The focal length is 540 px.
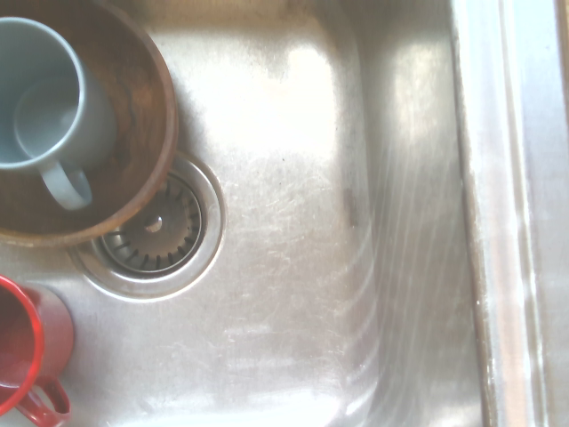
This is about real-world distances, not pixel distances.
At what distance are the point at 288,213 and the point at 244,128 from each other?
7.0cm

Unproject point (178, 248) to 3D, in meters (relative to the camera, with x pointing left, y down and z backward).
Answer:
(0.079, 0.029, -0.395)

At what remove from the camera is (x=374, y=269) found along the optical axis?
38.9cm

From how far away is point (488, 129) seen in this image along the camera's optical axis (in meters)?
0.22

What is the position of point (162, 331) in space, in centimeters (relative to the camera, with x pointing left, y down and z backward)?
(8.8, 8.7, -38.6)

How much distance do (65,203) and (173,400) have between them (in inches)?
6.31

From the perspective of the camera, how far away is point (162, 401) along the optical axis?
0.38 metres

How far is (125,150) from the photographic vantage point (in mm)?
377

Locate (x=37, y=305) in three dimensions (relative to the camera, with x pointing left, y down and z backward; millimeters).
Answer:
(154, 60, -339)

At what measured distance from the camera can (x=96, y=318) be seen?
15.21 inches

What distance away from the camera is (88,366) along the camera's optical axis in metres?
0.38

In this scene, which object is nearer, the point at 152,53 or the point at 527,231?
the point at 527,231

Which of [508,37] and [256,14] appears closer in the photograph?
[508,37]

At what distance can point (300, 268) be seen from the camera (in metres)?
0.39

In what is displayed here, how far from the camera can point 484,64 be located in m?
0.22

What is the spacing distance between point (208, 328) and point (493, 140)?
0.807ft

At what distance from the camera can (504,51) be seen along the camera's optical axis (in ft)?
0.72

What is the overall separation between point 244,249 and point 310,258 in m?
0.05

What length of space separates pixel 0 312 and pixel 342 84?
0.29 metres

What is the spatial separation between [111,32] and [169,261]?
16.3cm
